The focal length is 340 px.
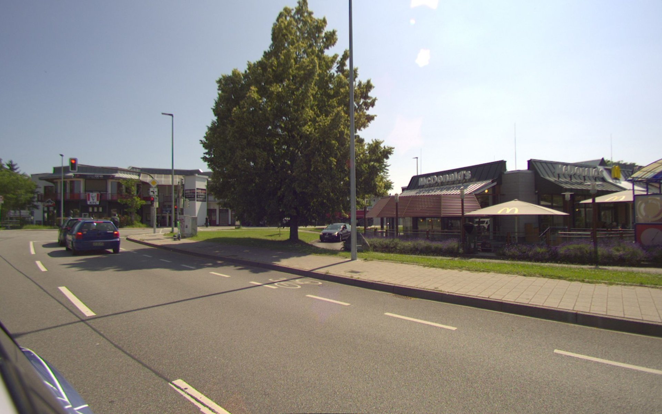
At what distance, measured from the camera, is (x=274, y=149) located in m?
16.3

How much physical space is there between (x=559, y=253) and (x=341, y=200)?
9.41m

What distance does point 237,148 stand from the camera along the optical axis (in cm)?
1518

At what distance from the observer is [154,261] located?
11.8 m

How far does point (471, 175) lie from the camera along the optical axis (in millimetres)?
24837

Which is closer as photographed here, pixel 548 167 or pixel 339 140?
pixel 339 140

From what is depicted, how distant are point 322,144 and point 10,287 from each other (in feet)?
32.0

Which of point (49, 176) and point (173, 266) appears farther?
point (49, 176)

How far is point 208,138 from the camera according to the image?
47.4 feet

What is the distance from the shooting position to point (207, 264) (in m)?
11.2

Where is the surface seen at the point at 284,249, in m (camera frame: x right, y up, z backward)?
(-1.64, -1.70, -13.70)

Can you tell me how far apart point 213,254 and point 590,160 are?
29.5 meters

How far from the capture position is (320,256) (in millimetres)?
11447

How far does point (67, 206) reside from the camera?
4936 cm

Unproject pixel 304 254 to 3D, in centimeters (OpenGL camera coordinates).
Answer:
(-77, -168, -1219)

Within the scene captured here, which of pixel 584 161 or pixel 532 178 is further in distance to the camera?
pixel 584 161

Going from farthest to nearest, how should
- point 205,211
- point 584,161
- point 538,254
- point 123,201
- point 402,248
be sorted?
1. point 205,211
2. point 123,201
3. point 584,161
4. point 402,248
5. point 538,254

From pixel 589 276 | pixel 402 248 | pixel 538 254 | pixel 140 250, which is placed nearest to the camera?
pixel 589 276

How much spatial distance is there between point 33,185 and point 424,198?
5248 centimetres

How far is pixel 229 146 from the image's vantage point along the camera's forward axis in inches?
604

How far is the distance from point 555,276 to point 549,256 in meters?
7.58

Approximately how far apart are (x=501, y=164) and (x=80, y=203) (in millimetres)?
52742

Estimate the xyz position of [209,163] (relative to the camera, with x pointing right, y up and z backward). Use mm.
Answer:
(-5034, 1775, -14834)
